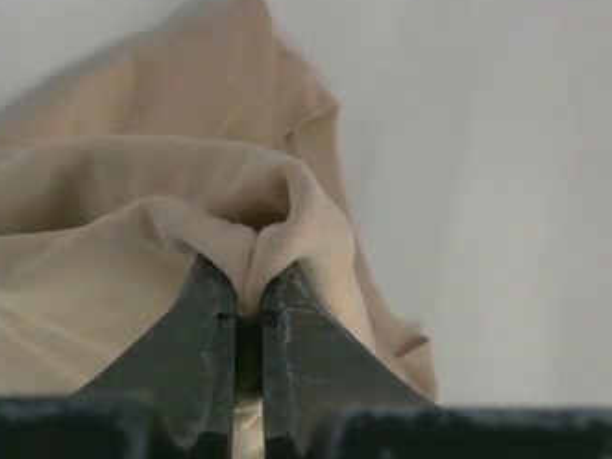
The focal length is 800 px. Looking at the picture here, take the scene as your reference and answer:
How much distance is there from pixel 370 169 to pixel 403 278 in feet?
0.221

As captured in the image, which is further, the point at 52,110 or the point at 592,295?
the point at 592,295

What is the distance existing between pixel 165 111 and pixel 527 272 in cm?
30.8

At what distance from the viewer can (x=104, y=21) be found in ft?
1.085

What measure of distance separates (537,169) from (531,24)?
0.327ft

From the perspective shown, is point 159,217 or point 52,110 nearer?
point 159,217

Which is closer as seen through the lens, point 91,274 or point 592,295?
point 91,274

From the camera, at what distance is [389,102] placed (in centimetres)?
45.3

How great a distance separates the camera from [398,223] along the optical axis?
0.460 meters

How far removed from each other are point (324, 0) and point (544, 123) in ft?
0.716

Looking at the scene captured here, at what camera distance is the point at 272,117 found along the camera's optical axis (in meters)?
0.385

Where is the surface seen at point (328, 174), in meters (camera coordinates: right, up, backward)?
(0.011, 0.029, -0.413)

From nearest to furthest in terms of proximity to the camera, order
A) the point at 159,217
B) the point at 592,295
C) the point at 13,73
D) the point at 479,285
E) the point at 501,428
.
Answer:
the point at 501,428 → the point at 159,217 → the point at 13,73 → the point at 479,285 → the point at 592,295

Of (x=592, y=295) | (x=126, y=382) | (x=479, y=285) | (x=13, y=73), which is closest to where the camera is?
(x=126, y=382)

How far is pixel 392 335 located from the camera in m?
0.455

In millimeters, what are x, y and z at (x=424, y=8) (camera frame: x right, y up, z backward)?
(70, 133, -472)

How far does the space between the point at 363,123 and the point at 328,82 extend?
34mm

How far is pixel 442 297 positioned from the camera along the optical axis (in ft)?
1.604

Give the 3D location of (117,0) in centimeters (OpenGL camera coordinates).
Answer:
(-8.2, 9.9, -33.4)

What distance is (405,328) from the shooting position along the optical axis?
18.22 inches

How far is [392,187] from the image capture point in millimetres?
456

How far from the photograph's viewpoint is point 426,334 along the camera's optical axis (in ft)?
1.570
